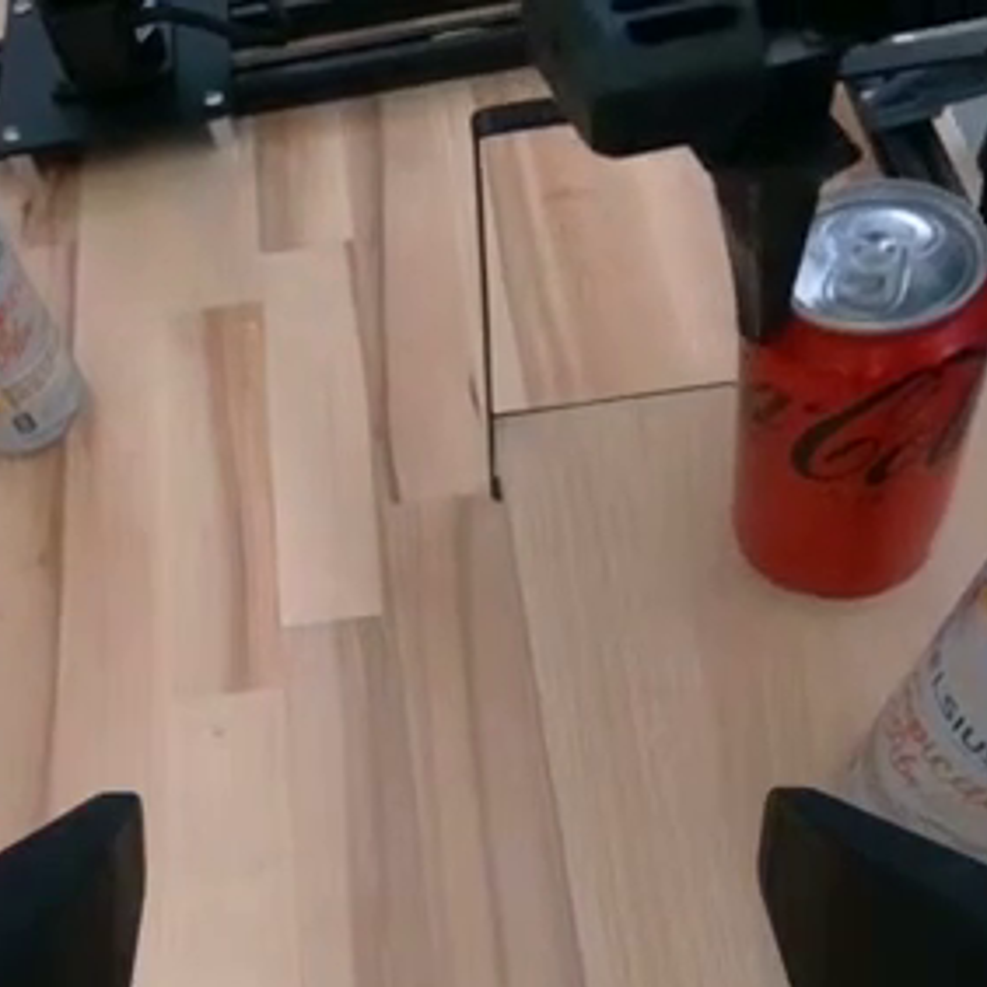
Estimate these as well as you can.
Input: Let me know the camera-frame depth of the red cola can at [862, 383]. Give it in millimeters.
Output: 292 millimeters
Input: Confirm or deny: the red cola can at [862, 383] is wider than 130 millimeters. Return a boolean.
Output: False
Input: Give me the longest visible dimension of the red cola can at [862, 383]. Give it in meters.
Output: 0.125 meters
